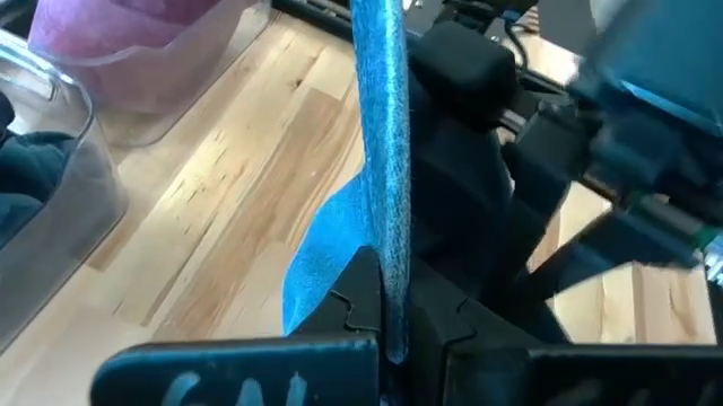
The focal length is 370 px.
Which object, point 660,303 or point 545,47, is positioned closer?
point 660,303

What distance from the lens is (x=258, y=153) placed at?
339 mm

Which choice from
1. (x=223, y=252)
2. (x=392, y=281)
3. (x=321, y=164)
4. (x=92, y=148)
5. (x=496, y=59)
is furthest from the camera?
(x=321, y=164)

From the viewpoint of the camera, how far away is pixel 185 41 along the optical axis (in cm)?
28.5

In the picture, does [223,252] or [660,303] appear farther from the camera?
[660,303]

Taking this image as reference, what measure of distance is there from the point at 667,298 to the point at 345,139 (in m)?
0.379

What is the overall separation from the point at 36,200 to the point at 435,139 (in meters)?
0.218

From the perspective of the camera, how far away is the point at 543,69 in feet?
1.673

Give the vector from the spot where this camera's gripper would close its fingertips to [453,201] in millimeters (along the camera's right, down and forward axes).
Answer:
(29, -21, 51)

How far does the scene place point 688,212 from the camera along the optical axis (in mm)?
124

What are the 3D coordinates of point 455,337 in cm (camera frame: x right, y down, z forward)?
(1.5, 2.2, 6.0)

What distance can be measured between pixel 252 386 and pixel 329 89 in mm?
390

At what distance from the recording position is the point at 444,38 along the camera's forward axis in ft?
0.518

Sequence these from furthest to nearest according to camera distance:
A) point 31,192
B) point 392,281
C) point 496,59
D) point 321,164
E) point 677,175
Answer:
point 321,164
point 31,192
point 496,59
point 677,175
point 392,281

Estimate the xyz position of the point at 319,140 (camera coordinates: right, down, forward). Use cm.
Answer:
(-4.5, -6.6, 36.3)

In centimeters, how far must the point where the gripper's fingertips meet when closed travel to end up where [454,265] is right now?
6.5

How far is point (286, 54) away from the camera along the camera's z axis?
0.404 meters

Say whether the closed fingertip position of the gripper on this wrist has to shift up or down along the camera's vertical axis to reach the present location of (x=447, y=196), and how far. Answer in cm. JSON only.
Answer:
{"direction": "up", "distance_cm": 2.3}

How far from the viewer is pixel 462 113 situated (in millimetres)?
158

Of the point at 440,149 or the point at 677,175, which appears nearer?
the point at 677,175

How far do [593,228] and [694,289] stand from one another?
39.4cm

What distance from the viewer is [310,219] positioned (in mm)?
322

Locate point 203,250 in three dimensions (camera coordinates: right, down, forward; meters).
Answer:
(-0.127, 0.035, 0.288)

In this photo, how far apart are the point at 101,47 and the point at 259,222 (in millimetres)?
184

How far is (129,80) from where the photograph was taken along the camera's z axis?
0.948ft

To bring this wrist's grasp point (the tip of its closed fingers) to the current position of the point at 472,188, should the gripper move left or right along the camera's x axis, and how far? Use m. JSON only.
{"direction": "right", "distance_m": 0.036}

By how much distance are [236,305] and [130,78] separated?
19.8 cm
